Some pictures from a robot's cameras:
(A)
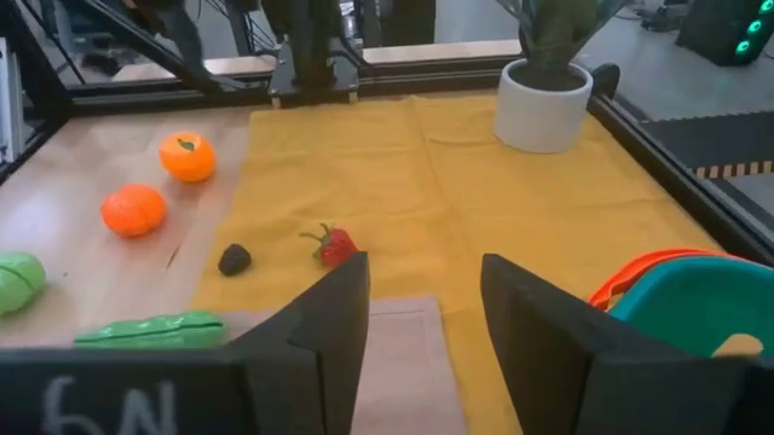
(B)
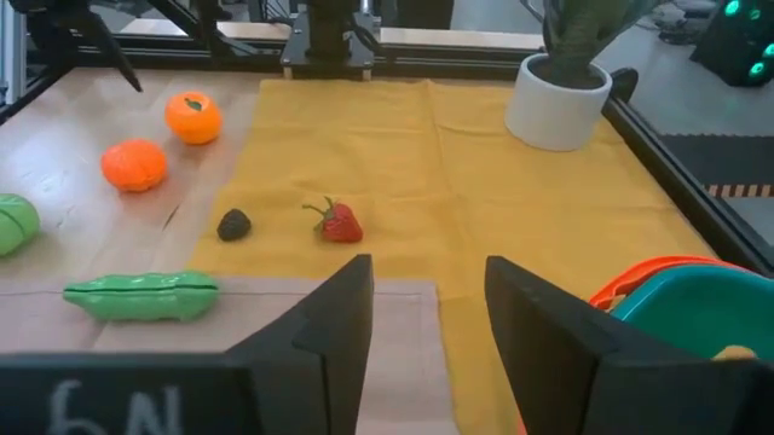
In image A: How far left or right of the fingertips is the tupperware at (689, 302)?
About 0.164 m to the right.

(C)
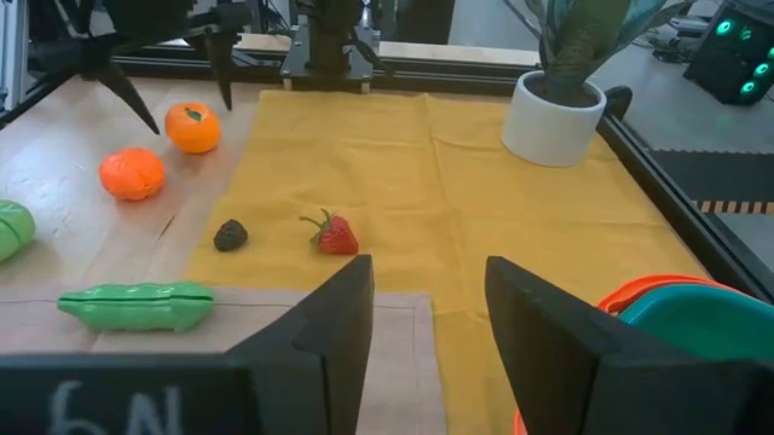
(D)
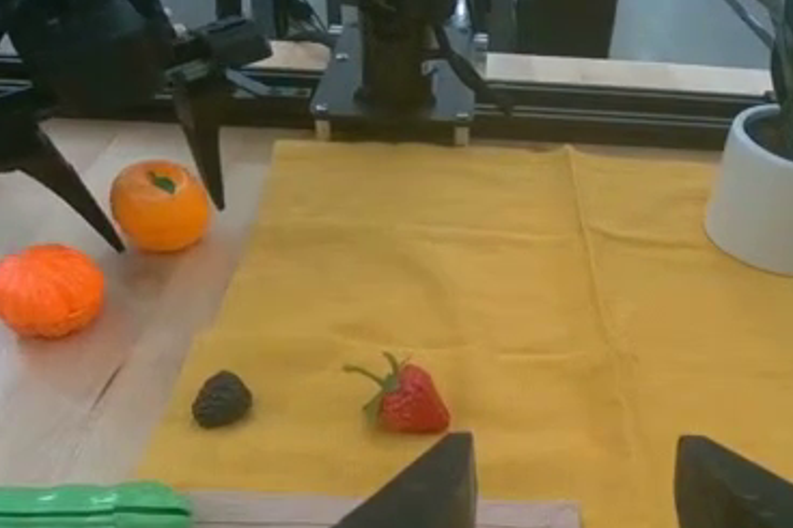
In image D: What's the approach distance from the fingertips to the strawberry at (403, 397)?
I'd say 0.199 m.

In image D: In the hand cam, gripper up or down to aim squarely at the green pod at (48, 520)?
That's a move down.

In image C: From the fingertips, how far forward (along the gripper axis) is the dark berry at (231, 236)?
Roughly 0.201 m ahead of the tips.

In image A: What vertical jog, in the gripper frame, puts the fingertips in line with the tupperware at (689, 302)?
0.069 m down in the tool frame.

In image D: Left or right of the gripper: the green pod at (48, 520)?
From what I can see, left.

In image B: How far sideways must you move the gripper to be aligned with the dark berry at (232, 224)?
Around 0.135 m to the left.

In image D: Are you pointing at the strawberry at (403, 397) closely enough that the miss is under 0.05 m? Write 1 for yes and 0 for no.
0

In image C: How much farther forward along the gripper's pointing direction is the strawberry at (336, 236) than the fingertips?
0.198 m more.

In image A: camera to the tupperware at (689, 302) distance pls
Approximately 0.222 m.

